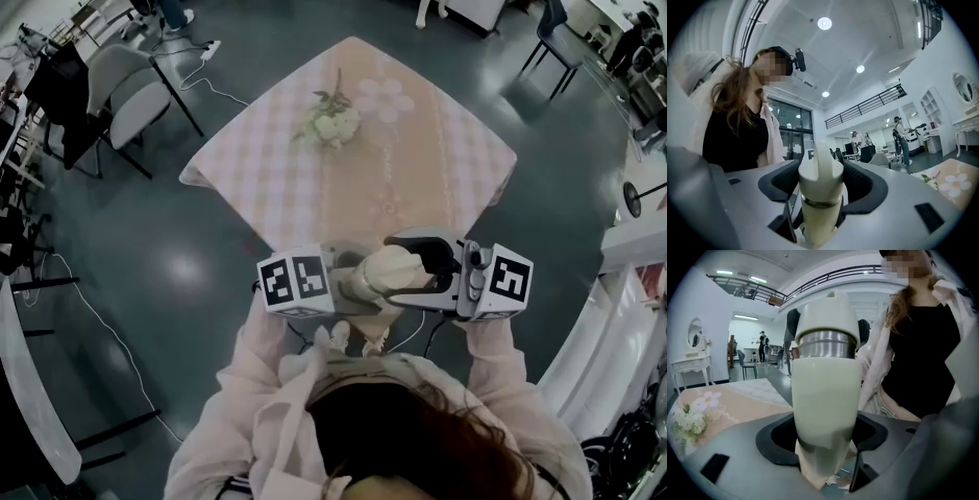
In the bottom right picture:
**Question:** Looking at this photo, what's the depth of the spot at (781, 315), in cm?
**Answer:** 253.2 cm

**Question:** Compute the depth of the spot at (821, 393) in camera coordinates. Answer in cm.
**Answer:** 5.9 cm

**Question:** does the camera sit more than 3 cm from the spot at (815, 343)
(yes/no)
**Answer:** yes

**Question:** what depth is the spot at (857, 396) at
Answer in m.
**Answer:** 0.070 m

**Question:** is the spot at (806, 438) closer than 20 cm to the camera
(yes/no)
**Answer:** yes

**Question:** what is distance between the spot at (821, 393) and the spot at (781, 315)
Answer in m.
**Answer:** 4.117 m

